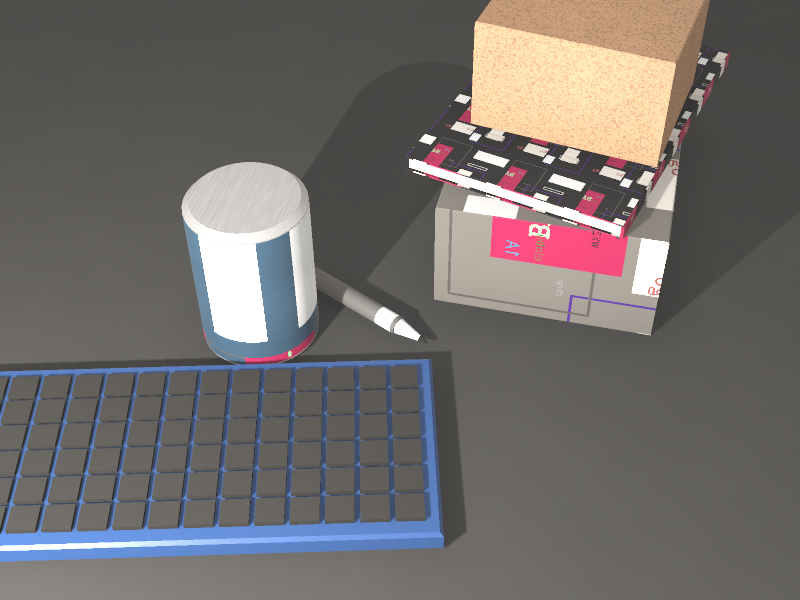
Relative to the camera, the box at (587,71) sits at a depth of 27.0 inches.
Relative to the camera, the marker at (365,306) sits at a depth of 29.1 inches.
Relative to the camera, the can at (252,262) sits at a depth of 25.7 inches.
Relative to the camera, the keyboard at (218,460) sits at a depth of 25.3 inches.
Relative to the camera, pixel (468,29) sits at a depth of 39.5 inches.
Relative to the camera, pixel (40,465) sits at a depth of 25.3 inches.
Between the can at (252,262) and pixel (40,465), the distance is 6.5 inches.
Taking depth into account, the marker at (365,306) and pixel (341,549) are 7.1 inches apart.
